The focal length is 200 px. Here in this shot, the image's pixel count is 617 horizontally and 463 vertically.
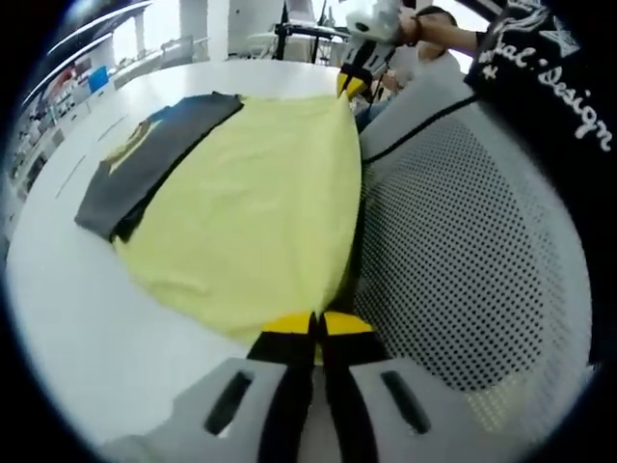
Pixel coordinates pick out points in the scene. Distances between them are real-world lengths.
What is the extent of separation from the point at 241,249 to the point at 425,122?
0.606ft

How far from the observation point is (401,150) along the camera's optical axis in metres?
0.156

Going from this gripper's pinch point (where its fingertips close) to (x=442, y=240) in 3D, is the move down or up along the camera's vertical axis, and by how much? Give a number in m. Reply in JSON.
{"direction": "up", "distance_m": 0.045}

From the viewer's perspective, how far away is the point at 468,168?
0.308 ft

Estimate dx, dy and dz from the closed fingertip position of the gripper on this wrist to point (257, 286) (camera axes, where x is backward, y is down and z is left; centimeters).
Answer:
(-2.3, -0.8, 4.2)

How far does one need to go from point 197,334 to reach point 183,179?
0.166m

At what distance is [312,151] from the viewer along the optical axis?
21.5 cm

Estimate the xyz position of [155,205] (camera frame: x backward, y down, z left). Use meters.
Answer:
(-0.171, -0.027, 0.174)

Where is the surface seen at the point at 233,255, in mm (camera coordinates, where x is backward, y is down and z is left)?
(-159, 20, 68)

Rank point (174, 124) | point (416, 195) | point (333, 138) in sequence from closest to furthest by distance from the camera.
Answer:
1. point (416, 195)
2. point (333, 138)
3. point (174, 124)

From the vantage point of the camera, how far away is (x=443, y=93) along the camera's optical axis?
113 millimetres

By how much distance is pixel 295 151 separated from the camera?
233 mm

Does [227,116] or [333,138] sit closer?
[333,138]

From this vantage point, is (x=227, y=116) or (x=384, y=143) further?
(x=227, y=116)

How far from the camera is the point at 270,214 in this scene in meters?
0.184

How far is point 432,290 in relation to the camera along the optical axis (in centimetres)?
9.5

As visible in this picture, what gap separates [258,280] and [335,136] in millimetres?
161

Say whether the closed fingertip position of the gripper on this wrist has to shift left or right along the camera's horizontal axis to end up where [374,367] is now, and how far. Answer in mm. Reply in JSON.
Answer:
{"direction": "right", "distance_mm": 24}

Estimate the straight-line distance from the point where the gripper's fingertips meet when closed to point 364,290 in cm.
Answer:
4.2

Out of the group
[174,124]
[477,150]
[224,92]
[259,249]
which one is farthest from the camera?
[224,92]

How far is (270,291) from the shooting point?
0.476ft

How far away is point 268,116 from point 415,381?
342 millimetres

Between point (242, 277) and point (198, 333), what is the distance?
5.9cm

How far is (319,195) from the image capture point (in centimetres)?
16.9

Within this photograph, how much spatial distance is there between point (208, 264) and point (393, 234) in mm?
146

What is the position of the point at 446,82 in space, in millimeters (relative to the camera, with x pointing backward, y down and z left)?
(-109, -122, -107)

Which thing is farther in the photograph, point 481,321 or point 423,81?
point 423,81
